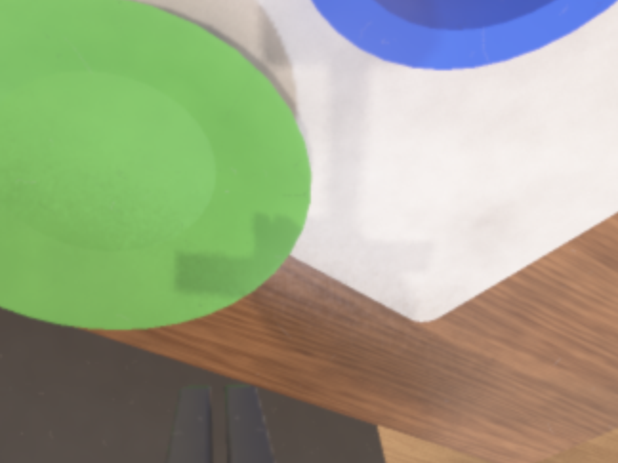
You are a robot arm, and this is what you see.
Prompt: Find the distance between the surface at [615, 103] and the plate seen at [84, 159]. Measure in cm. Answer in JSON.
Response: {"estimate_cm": 21.8}

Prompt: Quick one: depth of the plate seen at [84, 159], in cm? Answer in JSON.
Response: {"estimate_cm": 22.1}

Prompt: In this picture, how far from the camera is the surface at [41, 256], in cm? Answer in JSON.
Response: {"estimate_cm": 25.3}

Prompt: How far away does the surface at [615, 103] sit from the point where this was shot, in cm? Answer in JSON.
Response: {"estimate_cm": 24.5}

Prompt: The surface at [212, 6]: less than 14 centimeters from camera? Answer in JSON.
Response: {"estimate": false}

